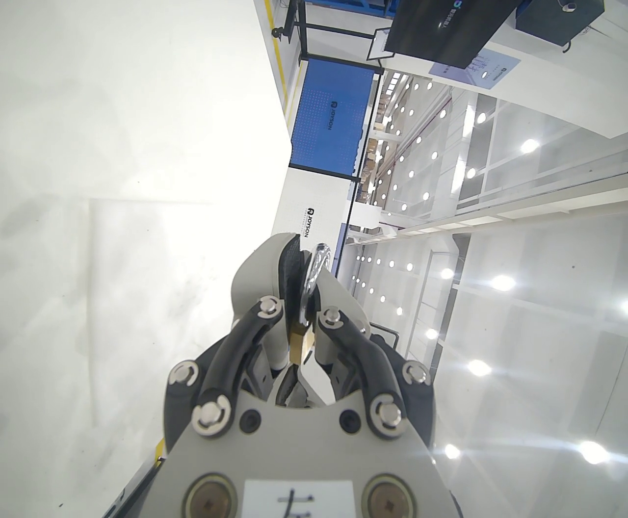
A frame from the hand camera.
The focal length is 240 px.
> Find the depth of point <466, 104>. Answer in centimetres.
Roughly 597.5 centimetres.
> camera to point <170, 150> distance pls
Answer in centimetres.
About 19.6 centimetres from the camera.
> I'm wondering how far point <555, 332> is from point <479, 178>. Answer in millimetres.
Close to 3852 millimetres.
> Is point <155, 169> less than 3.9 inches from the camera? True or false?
false
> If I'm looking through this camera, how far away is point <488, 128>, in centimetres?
It's about 559.7 centimetres away.
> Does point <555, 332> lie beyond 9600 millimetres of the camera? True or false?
false
